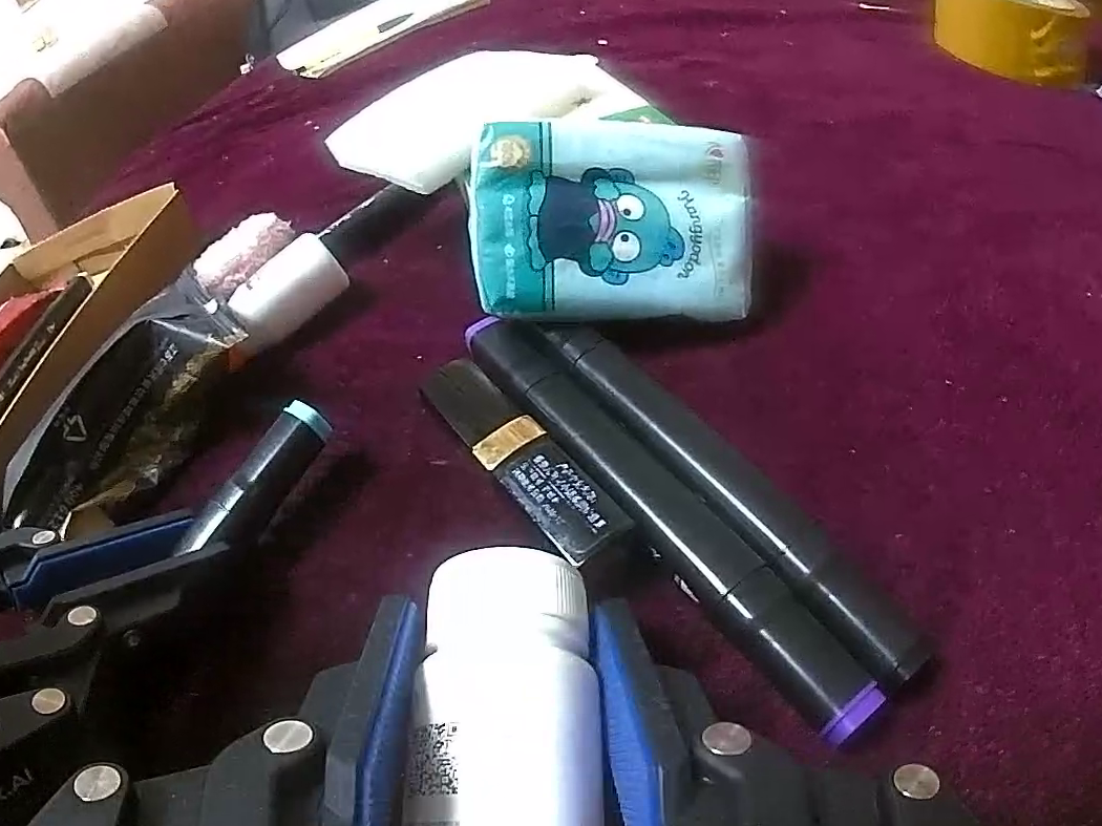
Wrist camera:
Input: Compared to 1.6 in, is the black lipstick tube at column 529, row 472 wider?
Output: nope
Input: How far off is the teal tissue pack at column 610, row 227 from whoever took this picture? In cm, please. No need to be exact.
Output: about 16 cm
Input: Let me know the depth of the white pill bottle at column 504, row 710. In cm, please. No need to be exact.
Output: about 9 cm
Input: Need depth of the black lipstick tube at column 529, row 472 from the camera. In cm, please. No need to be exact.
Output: about 14 cm
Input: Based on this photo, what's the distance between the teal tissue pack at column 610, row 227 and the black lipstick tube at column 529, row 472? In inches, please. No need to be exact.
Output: about 3 in
